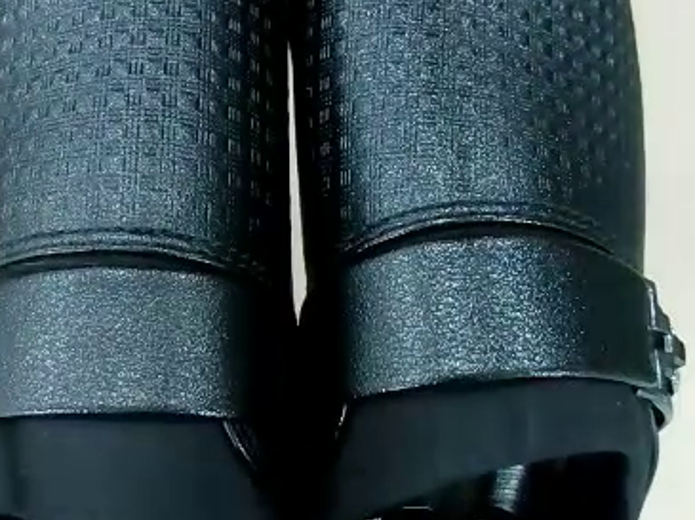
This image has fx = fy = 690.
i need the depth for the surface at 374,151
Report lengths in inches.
About 4.5 in
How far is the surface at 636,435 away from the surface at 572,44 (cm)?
About 6.8 cm
